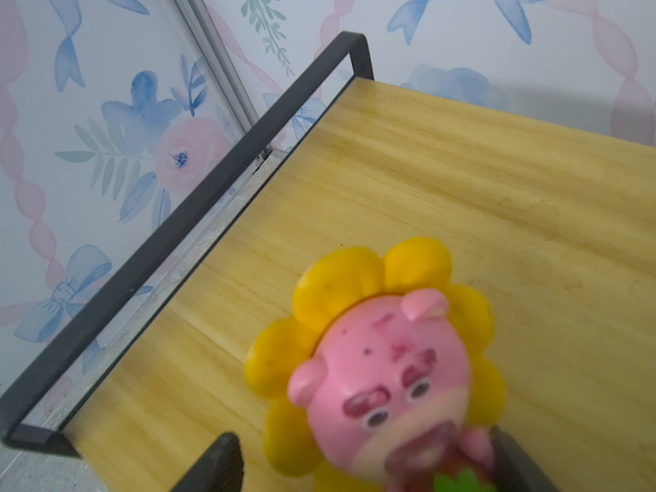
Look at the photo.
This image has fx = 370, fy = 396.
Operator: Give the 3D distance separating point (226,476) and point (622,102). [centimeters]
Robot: 42.3 centimeters
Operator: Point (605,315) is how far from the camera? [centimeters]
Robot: 11.1 centimeters
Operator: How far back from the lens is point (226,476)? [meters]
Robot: 0.087 meters
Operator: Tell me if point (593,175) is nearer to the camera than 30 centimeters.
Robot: yes
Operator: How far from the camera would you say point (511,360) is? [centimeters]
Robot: 11.3 centimeters
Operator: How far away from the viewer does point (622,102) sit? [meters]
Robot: 0.326 meters
